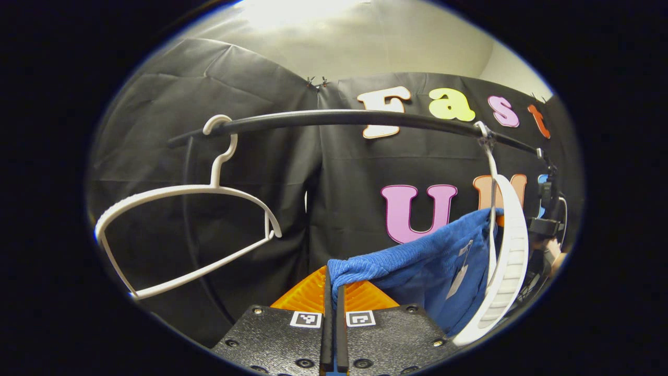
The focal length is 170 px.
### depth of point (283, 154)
Approximately 60.9 centimeters.

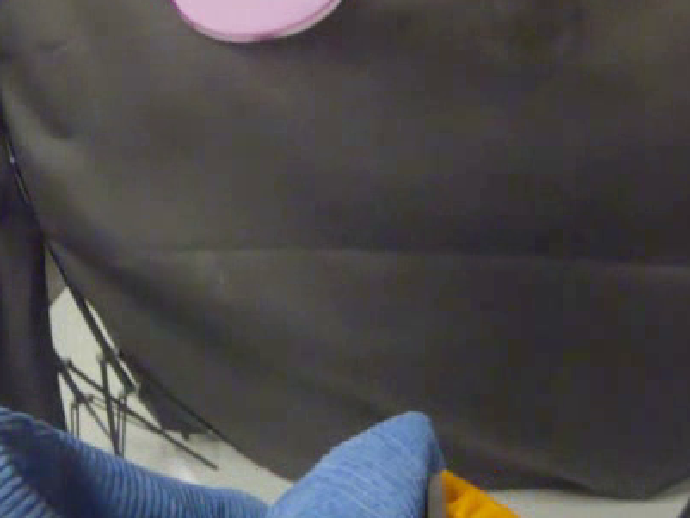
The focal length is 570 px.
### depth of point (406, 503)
Approximately 11.2 centimeters.

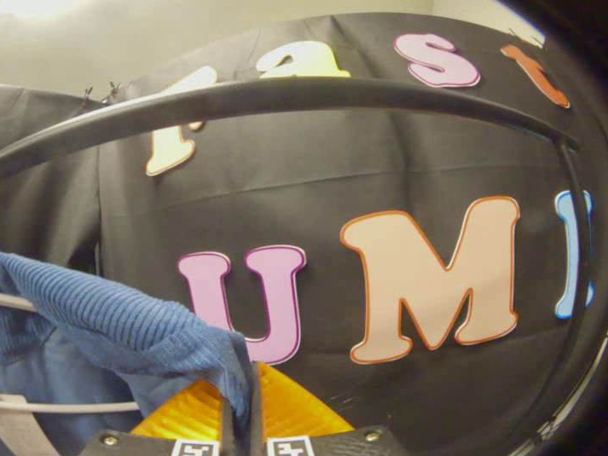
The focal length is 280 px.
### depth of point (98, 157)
Approximately 71.8 centimeters.

